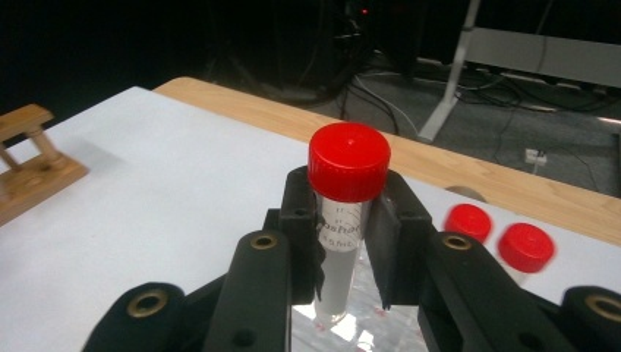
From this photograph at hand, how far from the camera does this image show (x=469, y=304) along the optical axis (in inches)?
1.92

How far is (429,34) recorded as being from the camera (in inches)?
74.10

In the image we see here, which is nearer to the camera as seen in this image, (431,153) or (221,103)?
(431,153)

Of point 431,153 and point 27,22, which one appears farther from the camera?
point 27,22

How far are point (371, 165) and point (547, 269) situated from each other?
287mm

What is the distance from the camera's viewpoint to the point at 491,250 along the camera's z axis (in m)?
0.285

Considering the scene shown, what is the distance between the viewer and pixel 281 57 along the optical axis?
4.921 ft

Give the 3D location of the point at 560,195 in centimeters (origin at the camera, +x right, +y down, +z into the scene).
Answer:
(28.2, 2.3, 35.6)

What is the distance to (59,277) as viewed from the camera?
0.918 ft

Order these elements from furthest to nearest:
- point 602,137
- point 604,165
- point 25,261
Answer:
point 602,137 → point 604,165 → point 25,261

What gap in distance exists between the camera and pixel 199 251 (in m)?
0.296

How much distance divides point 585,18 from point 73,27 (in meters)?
2.002

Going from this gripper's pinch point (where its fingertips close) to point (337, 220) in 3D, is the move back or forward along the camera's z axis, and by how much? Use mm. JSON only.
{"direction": "back", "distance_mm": 34}

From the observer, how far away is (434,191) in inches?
13.46

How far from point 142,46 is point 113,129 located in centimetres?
100.4

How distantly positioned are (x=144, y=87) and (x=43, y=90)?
38.0 cm

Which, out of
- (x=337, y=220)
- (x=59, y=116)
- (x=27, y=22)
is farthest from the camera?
(x=59, y=116)

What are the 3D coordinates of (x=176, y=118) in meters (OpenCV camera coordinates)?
(-0.198, -0.085, 0.471)

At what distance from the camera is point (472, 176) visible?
0.384 metres

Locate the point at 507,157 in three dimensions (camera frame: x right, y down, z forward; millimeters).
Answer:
(828, -73, 1327)

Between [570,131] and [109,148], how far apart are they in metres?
1.786

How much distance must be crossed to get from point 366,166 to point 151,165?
1.268 ft

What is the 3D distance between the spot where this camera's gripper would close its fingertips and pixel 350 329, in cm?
10.0

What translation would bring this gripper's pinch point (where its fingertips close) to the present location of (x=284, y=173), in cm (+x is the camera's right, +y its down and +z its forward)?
(-3.8, -0.8, 25.8)

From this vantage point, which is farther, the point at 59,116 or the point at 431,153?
the point at 59,116

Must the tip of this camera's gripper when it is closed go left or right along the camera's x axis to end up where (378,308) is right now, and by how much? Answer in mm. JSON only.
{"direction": "right", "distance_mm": 30}

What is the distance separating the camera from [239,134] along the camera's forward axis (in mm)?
433
